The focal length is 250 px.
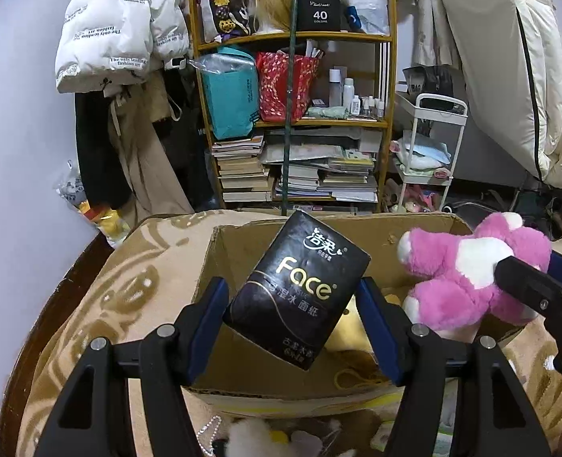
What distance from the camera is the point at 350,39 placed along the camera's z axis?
2.168 ft

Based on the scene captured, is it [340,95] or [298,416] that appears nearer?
[298,416]

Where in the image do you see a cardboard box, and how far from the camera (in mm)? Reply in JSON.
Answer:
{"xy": [231, 253], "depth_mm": 234}

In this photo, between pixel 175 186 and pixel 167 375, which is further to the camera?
pixel 175 186

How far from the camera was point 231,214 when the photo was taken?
17.62 inches

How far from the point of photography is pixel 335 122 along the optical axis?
814 millimetres

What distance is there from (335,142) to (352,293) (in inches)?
36.56

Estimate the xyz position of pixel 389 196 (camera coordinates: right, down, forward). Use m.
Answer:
(0.470, -0.136, 0.996)

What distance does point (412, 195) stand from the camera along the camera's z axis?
1000mm

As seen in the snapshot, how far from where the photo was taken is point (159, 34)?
0.52 metres

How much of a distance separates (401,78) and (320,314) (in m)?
1.11

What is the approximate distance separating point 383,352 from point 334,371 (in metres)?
0.16

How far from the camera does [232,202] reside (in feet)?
3.50

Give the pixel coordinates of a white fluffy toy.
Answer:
[255, 447]

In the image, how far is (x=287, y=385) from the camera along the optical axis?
0.658 feet

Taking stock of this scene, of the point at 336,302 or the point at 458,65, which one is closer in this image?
the point at 336,302

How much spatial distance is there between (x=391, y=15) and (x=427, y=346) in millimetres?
927

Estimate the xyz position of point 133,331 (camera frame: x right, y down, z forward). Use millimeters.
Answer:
(-188, 132, 253)

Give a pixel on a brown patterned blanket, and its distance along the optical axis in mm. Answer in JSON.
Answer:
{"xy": [107, 301], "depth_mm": 300}

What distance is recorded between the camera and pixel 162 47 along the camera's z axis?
556mm
